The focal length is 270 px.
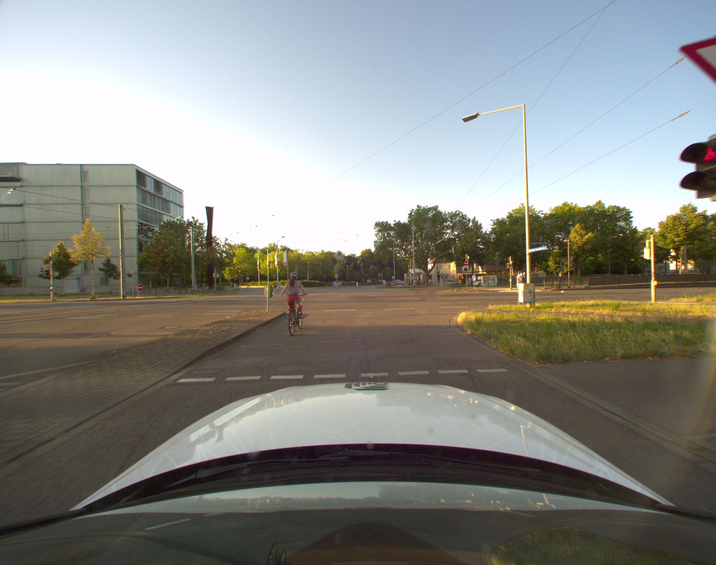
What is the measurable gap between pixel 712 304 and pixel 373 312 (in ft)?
47.7

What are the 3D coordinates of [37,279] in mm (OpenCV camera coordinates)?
(-66228, -383, 54554)

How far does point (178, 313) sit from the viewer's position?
13452 millimetres

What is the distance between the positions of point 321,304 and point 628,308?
14.2 metres

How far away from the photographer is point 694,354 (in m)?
4.96

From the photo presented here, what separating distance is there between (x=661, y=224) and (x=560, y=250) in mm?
38890

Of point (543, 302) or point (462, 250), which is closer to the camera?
point (543, 302)

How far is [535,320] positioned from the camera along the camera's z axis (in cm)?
854

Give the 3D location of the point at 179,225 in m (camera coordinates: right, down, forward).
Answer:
(-43.03, -12.82, 62.95)

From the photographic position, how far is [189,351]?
5.45 m

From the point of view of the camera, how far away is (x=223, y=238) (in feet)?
165

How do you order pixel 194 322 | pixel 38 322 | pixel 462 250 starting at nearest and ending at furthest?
1. pixel 194 322
2. pixel 38 322
3. pixel 462 250

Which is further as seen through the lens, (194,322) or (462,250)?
(462,250)

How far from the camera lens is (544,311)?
447 inches

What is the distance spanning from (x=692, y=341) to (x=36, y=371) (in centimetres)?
1243

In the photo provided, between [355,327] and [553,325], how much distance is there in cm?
581

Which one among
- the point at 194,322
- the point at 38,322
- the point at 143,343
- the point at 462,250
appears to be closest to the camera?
the point at 143,343

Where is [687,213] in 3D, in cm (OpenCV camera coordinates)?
(3099, -636, 2555)

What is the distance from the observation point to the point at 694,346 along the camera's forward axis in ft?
17.1

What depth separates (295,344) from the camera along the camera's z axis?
6491 mm

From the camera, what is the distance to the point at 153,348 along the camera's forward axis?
5753mm

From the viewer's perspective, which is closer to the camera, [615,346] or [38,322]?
[615,346]

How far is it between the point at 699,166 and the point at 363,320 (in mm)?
8612
